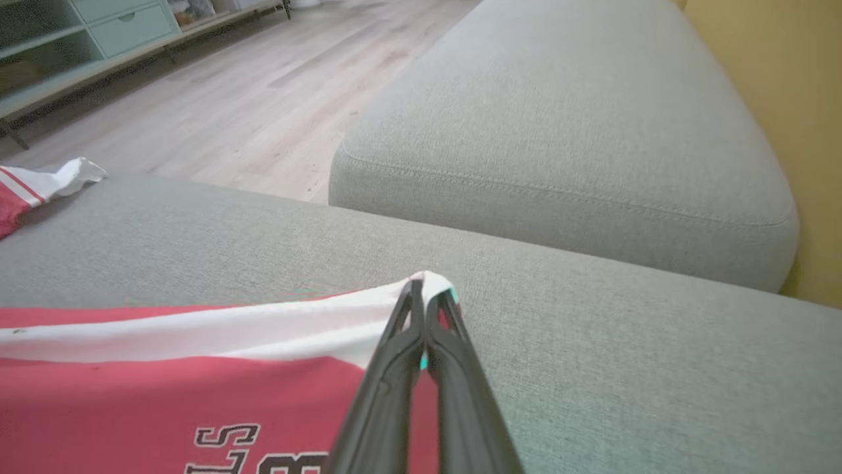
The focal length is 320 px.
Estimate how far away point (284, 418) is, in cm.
14.7
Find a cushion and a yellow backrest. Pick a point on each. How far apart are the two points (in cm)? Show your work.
Cushion: pixel (562, 135), depth ≈ 36.7 cm
Yellow backrest: pixel (773, 38), depth ≈ 45.2 cm
Offset across the image ≈ 42.3 cm
Depth offset = 45.2 − 36.7 = 8.5 cm
Distance = √(offset across the image² + depth offset²) = √(42.3² + 8.5²) = 43.1 cm
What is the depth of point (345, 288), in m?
0.213
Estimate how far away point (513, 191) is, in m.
0.357
